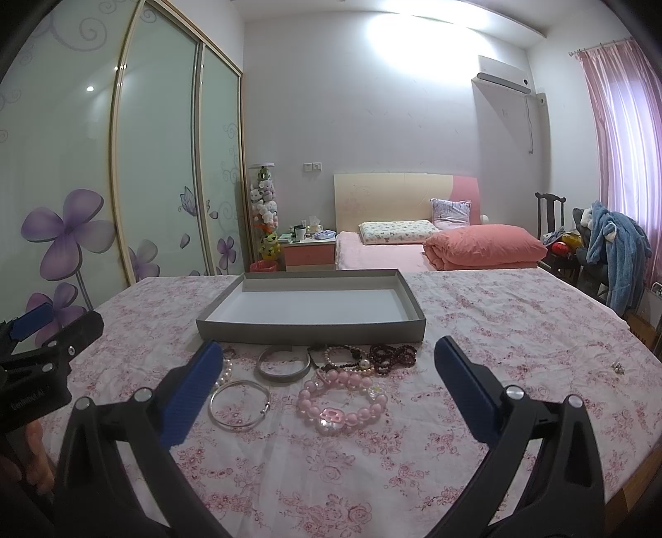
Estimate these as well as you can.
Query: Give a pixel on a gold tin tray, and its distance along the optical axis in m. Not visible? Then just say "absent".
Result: absent
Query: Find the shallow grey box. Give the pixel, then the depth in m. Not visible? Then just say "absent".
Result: 310,329, 0.32 m
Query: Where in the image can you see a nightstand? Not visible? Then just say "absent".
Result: 308,250
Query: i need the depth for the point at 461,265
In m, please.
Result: 1.23
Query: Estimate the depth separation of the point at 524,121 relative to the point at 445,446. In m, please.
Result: 1.80
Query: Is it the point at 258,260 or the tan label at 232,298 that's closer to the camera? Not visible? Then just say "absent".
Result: absent
